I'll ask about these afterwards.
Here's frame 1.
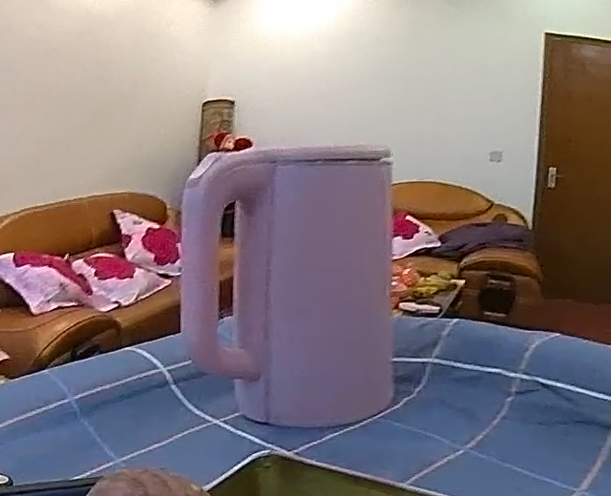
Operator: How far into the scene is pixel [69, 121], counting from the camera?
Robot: 10.8 feet
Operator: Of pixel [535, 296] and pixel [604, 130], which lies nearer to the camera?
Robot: pixel [535, 296]
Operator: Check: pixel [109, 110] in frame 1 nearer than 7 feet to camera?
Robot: nope
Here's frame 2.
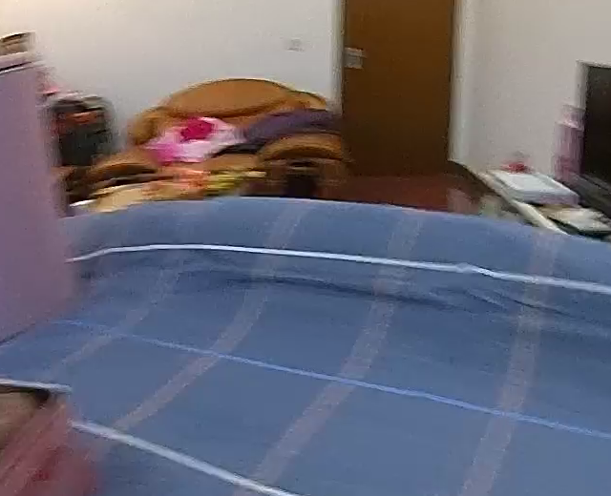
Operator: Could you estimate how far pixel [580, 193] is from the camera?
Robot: 6.4 feet
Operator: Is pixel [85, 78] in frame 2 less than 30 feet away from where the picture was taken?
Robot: yep
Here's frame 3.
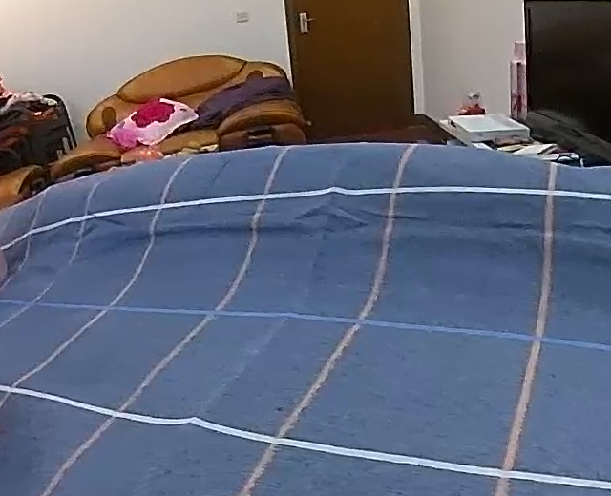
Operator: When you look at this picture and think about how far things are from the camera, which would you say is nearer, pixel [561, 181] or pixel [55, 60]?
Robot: pixel [561, 181]
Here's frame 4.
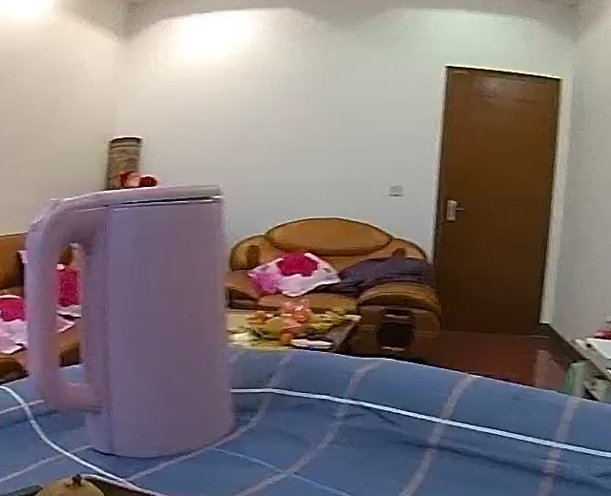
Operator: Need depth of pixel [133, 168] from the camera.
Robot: 15.2 feet
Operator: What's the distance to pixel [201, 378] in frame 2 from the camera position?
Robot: 1.1 feet
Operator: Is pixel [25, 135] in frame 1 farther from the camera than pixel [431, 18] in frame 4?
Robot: nope
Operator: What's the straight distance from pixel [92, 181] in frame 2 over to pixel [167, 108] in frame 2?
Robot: 2.5 feet
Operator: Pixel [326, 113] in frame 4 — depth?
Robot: 14.6 feet
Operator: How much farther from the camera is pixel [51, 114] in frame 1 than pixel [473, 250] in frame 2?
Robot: 9.2 feet
